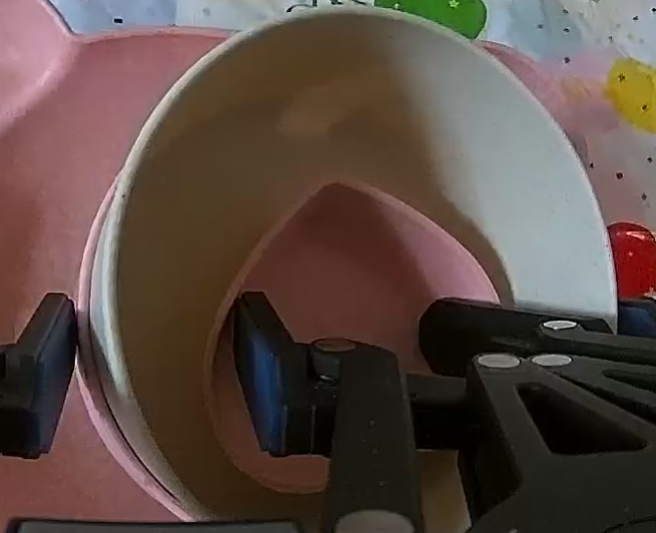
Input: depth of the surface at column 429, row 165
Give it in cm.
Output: ~17.5 centimetres
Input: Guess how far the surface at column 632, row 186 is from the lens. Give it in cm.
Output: ~32.7 centimetres
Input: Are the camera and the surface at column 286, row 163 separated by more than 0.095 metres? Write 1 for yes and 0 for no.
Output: 1
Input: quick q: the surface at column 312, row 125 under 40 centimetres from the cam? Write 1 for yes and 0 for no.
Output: 1
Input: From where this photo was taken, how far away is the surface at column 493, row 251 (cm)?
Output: ~17.6 centimetres
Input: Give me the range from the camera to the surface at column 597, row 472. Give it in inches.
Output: ~3.0 inches
